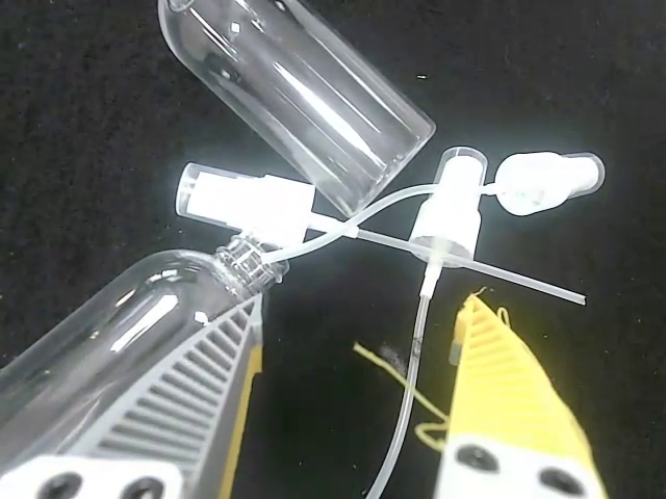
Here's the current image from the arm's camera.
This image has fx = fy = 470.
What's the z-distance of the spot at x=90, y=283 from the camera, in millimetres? around 155 millimetres
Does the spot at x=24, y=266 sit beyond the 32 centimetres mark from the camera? no
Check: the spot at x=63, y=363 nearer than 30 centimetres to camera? yes
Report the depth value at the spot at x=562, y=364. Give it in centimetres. around 18 centimetres
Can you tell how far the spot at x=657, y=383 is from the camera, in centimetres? around 19 centimetres
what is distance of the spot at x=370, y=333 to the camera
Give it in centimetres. around 17 centimetres
